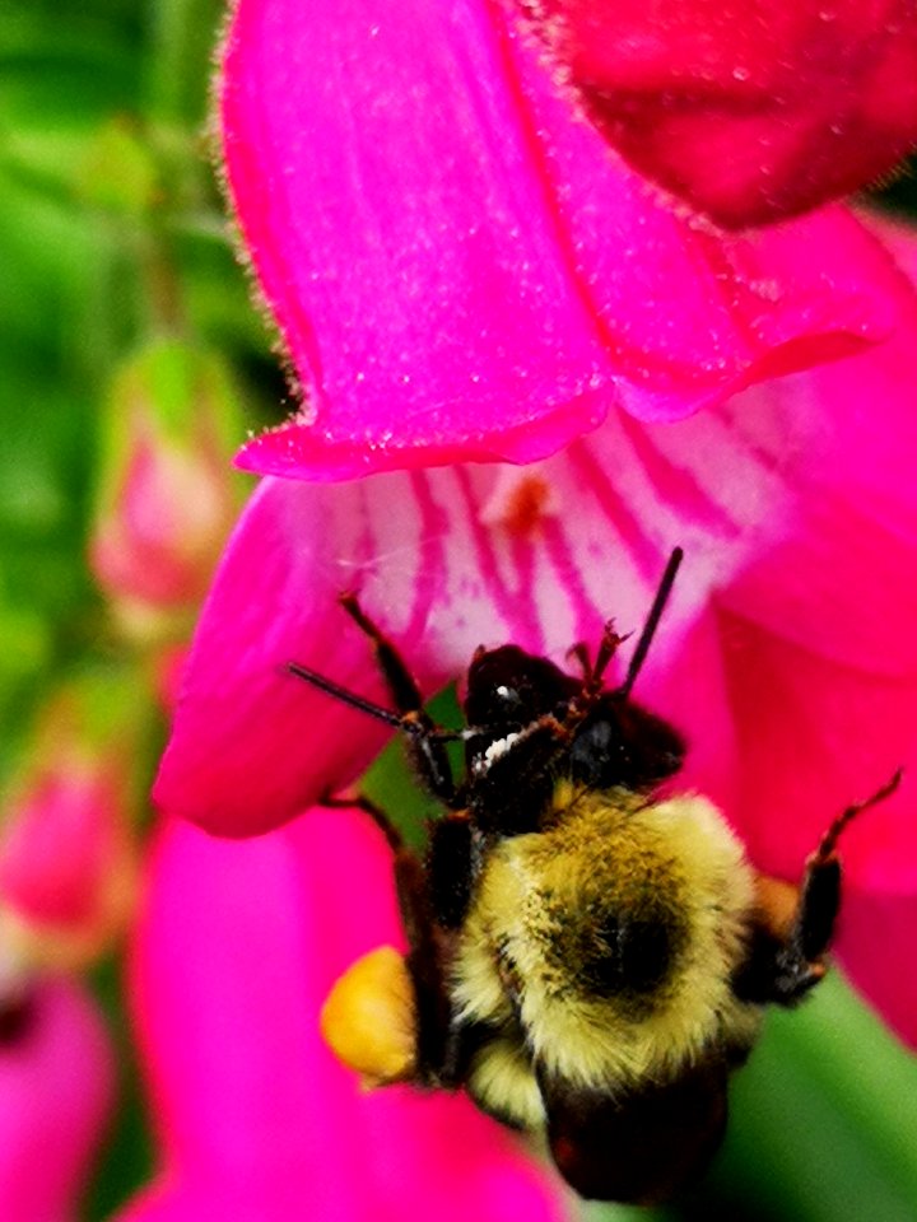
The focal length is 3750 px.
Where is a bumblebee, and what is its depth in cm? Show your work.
Position in the image: (578, 920)
Endpoints: (487, 651), (670, 1195)
Apparent size = √((670 − 487)² + (1195 − 651)²) = 574 px
Real size ≈ 1.2 cm
Distance from the camera = focal length × real size / apparent size = 3750 × 1.2 / 574 = 7.8 cm
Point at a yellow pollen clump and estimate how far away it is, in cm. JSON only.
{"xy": [373, 1018], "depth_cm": 8.4}
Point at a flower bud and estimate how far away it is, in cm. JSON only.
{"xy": [163, 484], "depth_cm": 9.9}
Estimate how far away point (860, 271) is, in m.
0.08
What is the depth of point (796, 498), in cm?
8.3
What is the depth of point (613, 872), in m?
0.08
